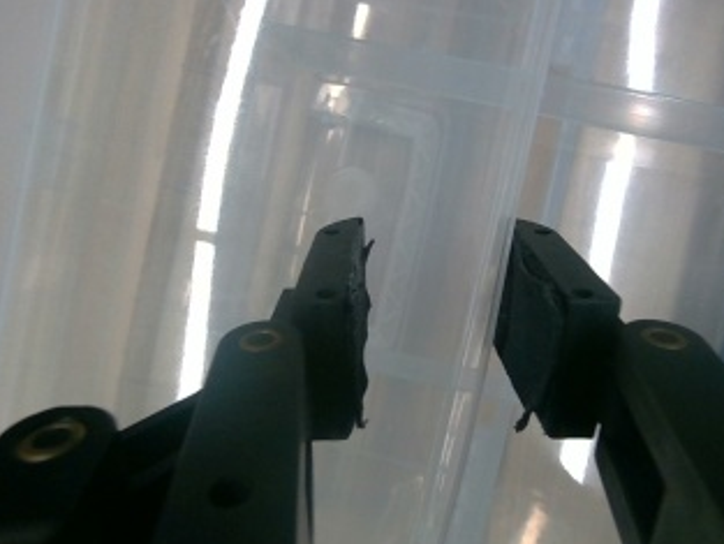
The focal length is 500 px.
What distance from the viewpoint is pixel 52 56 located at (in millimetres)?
253

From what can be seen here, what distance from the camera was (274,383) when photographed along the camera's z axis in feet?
0.231

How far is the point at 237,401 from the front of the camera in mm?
67

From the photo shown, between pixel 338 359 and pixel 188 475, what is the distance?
36 millimetres

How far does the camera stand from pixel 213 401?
0.067m

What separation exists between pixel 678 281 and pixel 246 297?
196 mm

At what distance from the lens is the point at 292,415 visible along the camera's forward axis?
0.064 m

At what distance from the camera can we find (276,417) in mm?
64

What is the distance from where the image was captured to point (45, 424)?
6.8cm

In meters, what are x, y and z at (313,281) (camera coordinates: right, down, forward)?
(-0.009, 0.002, 0.094)

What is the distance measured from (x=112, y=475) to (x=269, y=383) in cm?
2.2

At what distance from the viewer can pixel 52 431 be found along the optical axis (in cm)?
6.7

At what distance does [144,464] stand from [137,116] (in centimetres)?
21.5

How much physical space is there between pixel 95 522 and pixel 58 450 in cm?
1.0

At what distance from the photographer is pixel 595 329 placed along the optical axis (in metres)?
0.079

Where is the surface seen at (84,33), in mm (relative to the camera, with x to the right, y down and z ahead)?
(-134, -116, 252)

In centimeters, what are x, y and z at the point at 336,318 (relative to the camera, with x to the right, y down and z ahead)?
(-0.4, 0.8, 8.6)
